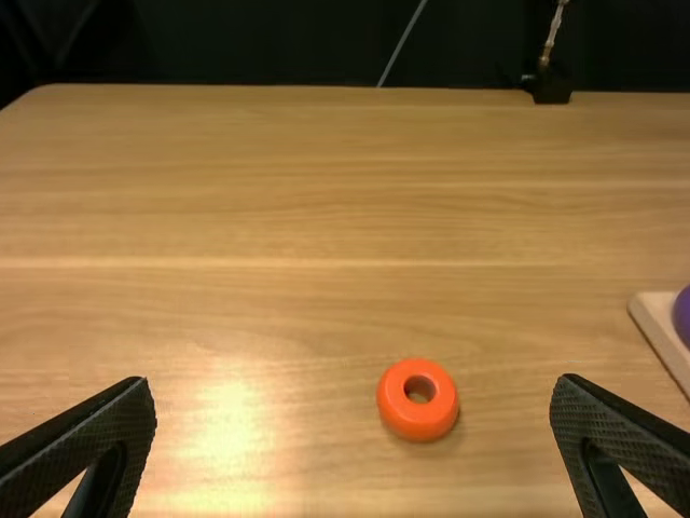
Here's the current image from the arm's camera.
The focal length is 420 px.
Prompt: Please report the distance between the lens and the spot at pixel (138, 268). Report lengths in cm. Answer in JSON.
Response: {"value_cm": 30.7}

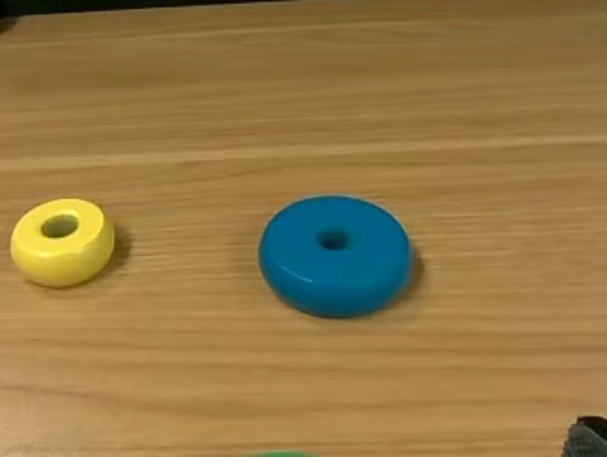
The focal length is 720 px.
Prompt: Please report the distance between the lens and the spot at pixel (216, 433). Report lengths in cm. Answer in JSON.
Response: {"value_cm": 26.7}

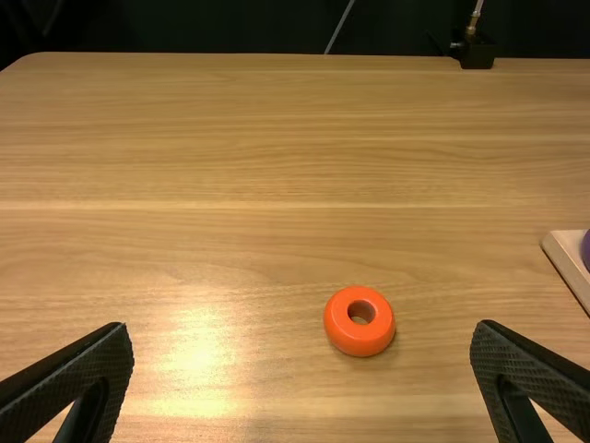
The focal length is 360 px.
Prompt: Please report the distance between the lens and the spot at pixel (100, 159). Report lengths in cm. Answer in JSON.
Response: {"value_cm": 35.5}

